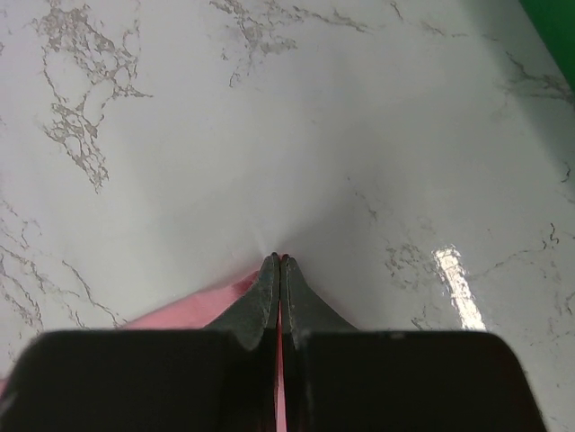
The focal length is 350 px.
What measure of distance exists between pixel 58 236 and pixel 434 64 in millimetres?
199

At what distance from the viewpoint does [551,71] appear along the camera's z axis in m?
0.121

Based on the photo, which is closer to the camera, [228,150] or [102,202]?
[228,150]

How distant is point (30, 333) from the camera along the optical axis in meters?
0.200

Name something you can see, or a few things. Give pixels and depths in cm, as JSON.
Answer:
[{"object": "shirt", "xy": [198, 310], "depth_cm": 16.7}, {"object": "bin", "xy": [552, 20], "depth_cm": 11.1}]

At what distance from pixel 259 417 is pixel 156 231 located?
0.414 ft

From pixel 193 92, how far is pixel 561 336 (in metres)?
0.177

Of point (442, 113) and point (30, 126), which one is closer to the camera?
point (442, 113)

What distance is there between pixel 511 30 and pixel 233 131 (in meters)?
0.112

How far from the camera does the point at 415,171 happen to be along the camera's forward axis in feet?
0.447

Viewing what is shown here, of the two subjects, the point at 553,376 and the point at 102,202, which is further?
the point at 102,202

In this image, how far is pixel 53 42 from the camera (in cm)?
17.8

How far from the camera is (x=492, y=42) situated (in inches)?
4.94

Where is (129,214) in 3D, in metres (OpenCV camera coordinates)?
(-0.078, -0.001, 0.174)

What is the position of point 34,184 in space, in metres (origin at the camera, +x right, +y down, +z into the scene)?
(-0.137, -0.017, 0.190)

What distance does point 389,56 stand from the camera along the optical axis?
135mm

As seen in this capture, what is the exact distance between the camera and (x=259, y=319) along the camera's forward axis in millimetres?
84

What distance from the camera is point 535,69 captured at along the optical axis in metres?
0.123
